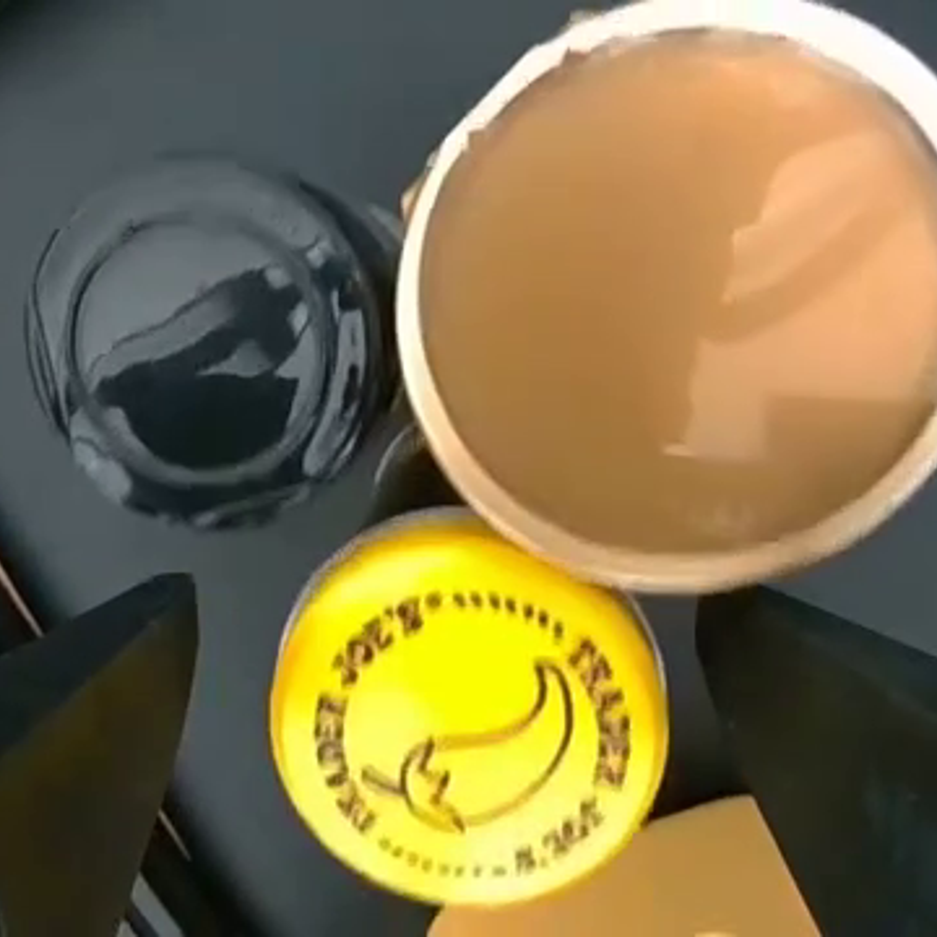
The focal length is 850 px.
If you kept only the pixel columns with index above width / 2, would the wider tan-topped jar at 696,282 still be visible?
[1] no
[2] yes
2
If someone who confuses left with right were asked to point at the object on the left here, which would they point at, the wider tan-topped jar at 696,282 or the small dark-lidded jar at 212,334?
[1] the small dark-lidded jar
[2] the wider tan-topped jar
2
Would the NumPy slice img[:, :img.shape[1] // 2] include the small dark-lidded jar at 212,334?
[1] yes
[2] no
1
